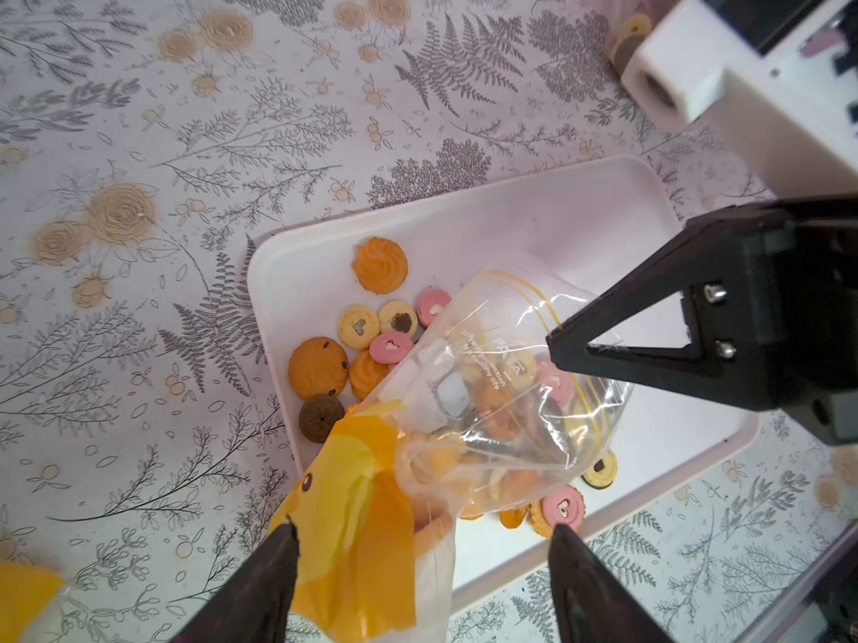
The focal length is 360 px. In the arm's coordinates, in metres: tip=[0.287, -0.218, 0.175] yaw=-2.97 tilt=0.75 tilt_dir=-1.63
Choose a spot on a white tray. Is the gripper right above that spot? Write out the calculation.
White tray: pixel (587, 215)
Going straight down, the gripper lands at: (379, 475)
Offset right in the picture ≈ 0.184 m
Offset up in the picture ≈ 0.207 m
Picture right, in the arm's axes = (cos(yaw), sin(yaw)) = (cos(-2.97), sin(-2.97)) = (-0.985, -0.171)
Picture up, in the arm's axes = (-sin(yaw), cos(yaw)) = (0.171, -0.985)
Move = offset right · picture right + offset up · picture up = 0.184 · (-0.985, -0.171) + 0.207 · (0.171, -0.985) = (-0.146, -0.235) m
New position = tip + move = (0.287, -0.218) + (-0.146, -0.235) = (0.141, -0.453) m
Distance to move = √((-0.146)² + (-0.235)²) = 0.277 m
Lined up (within 0.02 m)? 0.277 ≥ 0.02, so no
